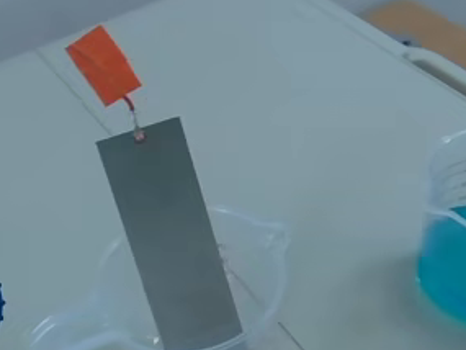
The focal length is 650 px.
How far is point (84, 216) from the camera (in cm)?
46.6
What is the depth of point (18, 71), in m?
0.59
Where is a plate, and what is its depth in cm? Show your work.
Location: (169, 239)
Edges: (131, 250), (211, 224)
Size in pixels = √((211 − 131)² + (250 − 224)²) = 84 px
Actual size ≈ 4.4 cm
Distance = focal length × actual size ÷ size in pixels = 650 × 4.4 ÷ 84 = 34.0 cm
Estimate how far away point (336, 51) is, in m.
0.57
